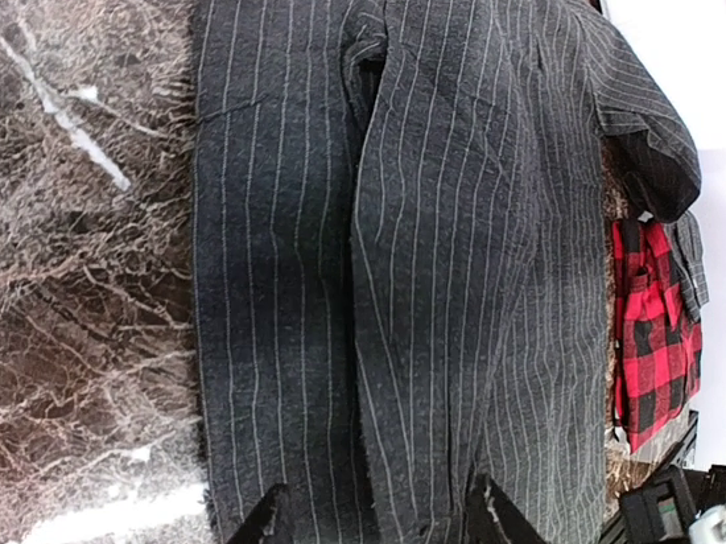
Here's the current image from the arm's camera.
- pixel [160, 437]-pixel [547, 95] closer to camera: pixel [160, 437]
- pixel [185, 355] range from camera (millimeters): 163
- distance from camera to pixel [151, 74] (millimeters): 157
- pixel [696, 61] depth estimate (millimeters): 329
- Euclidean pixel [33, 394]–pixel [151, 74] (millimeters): 130
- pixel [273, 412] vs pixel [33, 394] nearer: pixel [33, 394]
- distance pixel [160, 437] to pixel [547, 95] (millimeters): 341
